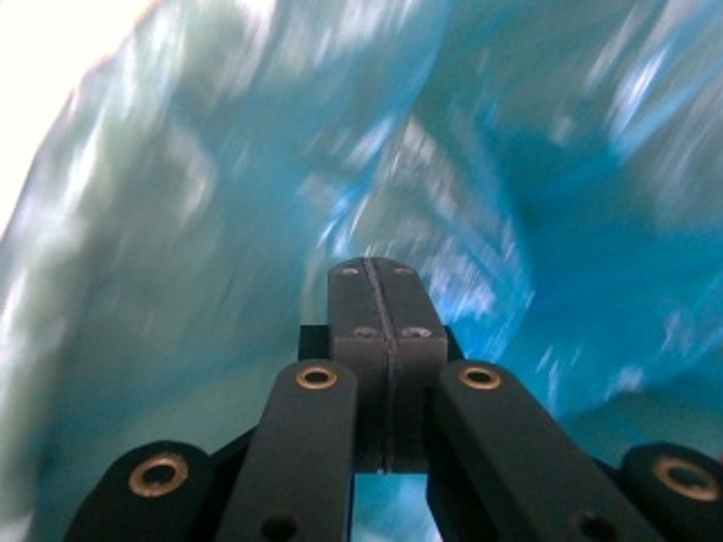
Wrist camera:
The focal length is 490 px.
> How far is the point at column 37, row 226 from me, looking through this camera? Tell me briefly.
That's 0.222 m.
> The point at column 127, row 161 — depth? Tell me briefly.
Approximately 0.241 m.
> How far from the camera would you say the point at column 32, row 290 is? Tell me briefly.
Estimated at 0.221 m.
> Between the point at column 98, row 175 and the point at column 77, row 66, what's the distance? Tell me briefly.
About 0.055 m, straight-line.
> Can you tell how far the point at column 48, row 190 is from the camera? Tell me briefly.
0.224 m or so.
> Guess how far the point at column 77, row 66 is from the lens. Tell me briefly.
It's roughly 0.234 m from the lens.
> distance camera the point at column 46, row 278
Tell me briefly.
It's roughly 0.225 m from the lens.
